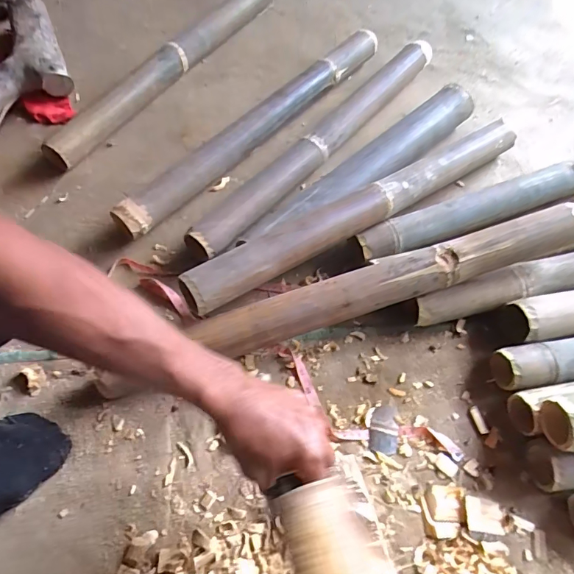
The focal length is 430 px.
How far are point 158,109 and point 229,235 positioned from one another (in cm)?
33.1

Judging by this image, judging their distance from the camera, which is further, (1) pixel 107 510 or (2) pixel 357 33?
(2) pixel 357 33

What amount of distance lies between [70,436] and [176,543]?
0.622ft

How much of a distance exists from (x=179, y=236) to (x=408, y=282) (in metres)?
0.365

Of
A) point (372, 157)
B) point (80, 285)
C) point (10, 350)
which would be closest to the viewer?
point (80, 285)

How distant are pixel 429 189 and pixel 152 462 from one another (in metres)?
0.540

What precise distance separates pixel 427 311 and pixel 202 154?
1.400 ft

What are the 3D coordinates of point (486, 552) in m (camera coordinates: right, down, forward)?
(0.225, 0.300, 0.488)

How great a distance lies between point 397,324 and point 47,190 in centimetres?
63.3

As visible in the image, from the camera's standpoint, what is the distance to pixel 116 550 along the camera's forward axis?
48.6 cm

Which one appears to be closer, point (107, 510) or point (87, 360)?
point (87, 360)

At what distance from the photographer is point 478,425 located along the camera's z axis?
0.558 meters

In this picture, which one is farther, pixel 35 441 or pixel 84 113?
pixel 84 113

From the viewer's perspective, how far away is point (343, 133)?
72.4 cm

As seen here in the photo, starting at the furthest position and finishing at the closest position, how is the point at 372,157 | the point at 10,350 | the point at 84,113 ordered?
the point at 84,113 > the point at 372,157 > the point at 10,350

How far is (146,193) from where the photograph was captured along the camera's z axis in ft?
2.189

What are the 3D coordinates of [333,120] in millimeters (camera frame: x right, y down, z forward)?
(77, -273, 708)

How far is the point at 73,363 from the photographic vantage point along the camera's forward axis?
0.589 meters

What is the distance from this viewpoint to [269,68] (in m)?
0.844

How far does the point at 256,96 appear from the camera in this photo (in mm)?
832

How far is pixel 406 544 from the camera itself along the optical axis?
19.45 inches

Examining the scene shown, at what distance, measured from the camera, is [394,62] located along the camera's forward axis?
2.476 feet

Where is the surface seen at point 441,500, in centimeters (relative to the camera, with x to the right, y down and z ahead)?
(18.2, 25.2, 51.1)
